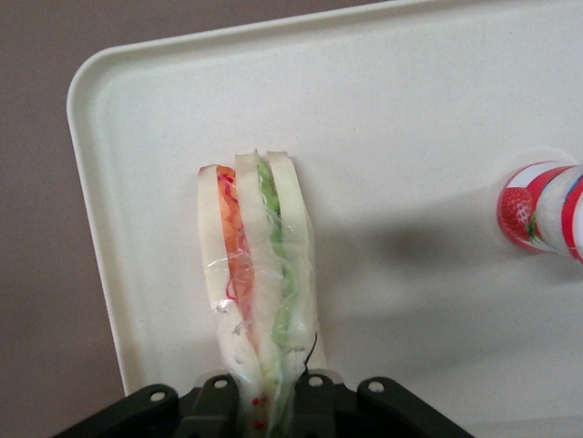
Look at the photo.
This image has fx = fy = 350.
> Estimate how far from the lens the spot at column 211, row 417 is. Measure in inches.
3.6 inches
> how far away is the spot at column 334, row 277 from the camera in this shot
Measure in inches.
8.2 inches
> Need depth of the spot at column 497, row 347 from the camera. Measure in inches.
8.3 inches
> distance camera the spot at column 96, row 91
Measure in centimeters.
20.0 centimeters
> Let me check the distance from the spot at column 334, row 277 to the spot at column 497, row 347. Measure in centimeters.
10.7 centimeters
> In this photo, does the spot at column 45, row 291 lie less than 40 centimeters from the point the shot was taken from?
yes
